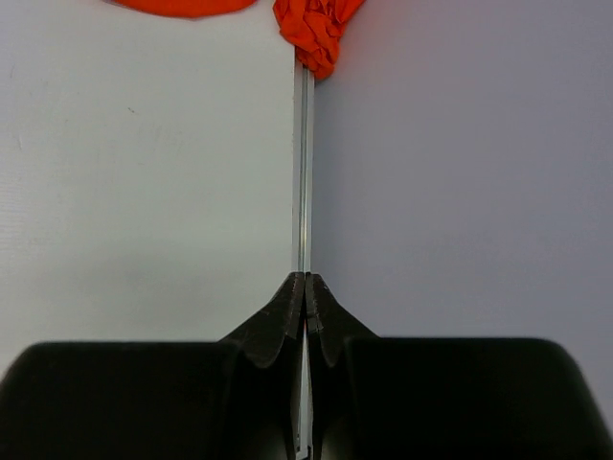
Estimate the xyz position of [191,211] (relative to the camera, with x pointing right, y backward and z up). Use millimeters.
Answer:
(-110, -372, 17)

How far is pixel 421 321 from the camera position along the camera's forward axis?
37.2cm

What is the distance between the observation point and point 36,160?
30.2 centimetres

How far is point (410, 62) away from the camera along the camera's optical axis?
39.3 centimetres

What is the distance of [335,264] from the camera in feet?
1.563

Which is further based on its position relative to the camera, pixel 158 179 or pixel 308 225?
pixel 308 225

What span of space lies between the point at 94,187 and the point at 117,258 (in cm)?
6.5

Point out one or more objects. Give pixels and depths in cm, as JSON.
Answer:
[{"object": "orange cloth", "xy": [312, 29], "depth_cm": 43.9}]

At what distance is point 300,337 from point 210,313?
312 millimetres

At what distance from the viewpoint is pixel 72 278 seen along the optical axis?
313 millimetres

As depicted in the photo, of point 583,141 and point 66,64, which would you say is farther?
point 66,64

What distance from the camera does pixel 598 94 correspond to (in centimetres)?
25.9

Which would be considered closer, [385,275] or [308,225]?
[385,275]

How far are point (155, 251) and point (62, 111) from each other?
0.141 metres

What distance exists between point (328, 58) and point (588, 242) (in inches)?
13.84

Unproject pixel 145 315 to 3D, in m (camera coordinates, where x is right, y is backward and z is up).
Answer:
(-0.145, -0.345, -0.080)

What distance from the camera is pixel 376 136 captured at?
0.430 m

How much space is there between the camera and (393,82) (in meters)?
0.412
